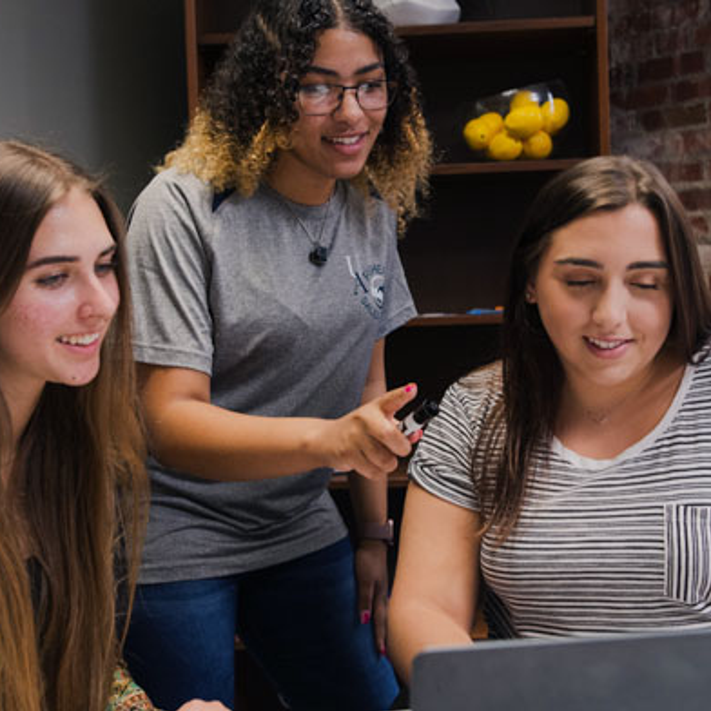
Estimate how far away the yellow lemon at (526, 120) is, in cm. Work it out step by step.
Edge pixels: (504, 128), (543, 115)
True span ~ 9.9 cm
Span in the image = sqrt((543 - 504)**2 + (128 - 115)**2) = 41 px
Focal length ~ 1060 px
Depth = focal length * true span / span in the image = 1060 * 9.9 / 41 = 256.0 cm
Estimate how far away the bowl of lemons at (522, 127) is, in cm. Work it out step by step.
Edge pixels: (464, 124), (567, 123)
True span ~ 25.3 cm
Span in the image = sqrt((567 - 464)**2 + (124 - 123)**2) = 103 px
Depth = focal length * true span / span in the image = 1060 * 25.3 / 103 = 260.4 cm
